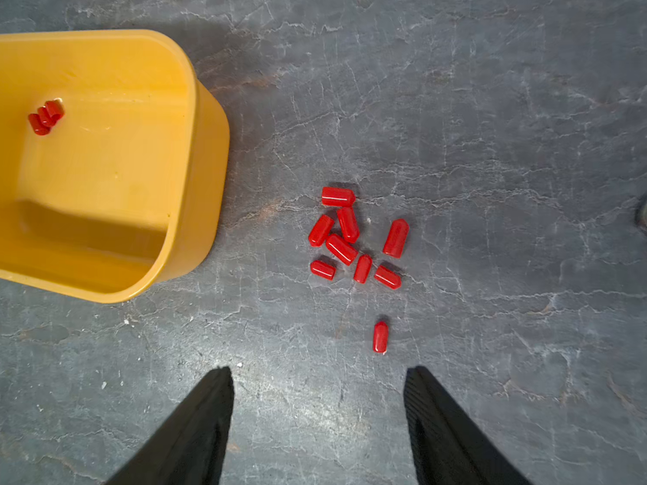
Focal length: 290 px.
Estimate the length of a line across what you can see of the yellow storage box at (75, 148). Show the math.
Real span: about 16.4 cm
Edges: (53, 290), (95, 31)
Apparent span = sqrt((95 - 53)^2 + (290 - 31)^2) = 262 px
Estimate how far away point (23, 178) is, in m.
0.29
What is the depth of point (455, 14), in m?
0.21
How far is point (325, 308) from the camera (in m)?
0.21
